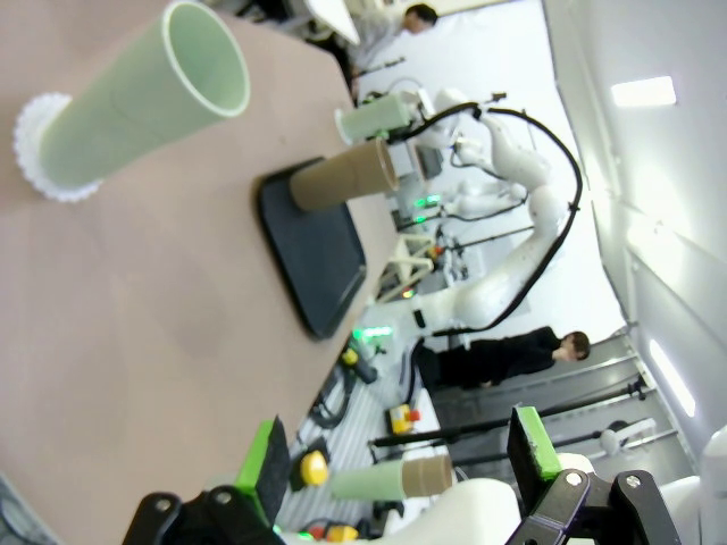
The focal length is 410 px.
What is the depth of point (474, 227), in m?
2.98
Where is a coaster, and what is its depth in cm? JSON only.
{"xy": [31, 134], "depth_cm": 22.9}
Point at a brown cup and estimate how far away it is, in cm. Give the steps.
Pixel: (341, 182)
Edge pixels: (334, 155), (348, 199)
Span in the image = sqrt((348 - 334)^2 + (199 - 155)^2) = 46 px
Actual span: about 7.0 cm
Depth = focal length * actual span / span in the image = 410 * 7.0 / 46 = 62.4 cm
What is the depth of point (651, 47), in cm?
195.9
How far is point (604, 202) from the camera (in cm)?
347.8
